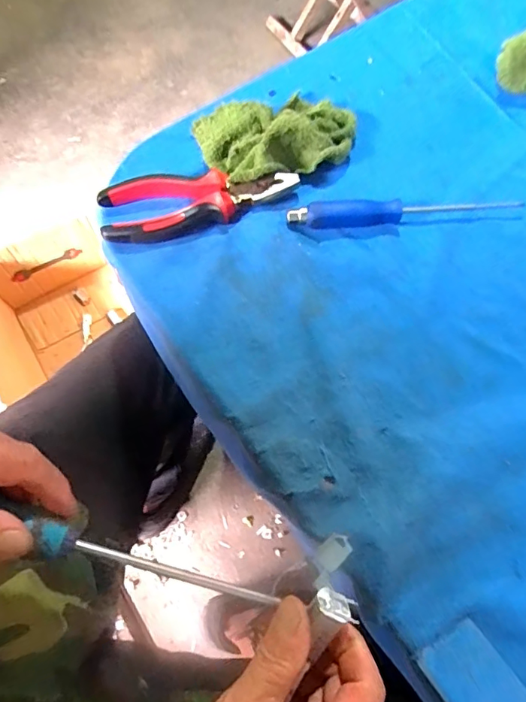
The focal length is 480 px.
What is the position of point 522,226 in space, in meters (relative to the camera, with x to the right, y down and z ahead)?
(0.214, -0.103, 0.396)

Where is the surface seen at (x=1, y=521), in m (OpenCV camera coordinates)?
(-0.127, 0.083, 0.234)

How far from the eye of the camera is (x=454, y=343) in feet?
1.157

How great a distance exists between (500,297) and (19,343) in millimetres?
881

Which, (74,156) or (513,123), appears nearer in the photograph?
(513,123)

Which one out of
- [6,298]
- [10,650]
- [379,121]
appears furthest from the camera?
[6,298]

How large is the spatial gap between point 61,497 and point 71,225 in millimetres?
817

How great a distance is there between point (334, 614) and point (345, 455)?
99 mm

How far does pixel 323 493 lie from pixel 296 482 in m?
0.019

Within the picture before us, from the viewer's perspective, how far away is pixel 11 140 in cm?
126.4

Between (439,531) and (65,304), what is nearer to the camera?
(439,531)

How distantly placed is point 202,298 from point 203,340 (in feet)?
0.109

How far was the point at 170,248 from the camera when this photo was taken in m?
0.382

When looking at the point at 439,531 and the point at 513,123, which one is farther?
the point at 513,123

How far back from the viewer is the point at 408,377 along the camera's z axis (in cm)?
34.4

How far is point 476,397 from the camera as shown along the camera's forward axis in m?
0.336

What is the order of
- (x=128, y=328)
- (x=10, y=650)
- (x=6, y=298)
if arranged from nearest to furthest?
(x=10, y=650)
(x=128, y=328)
(x=6, y=298)

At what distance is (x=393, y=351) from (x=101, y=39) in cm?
146.9

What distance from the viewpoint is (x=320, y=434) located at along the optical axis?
1.083 ft

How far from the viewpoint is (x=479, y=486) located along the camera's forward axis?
0.311 metres

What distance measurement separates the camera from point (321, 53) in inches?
18.33

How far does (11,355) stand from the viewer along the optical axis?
3.104 ft

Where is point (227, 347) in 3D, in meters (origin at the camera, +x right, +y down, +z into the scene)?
(-0.026, -0.002, 0.348)
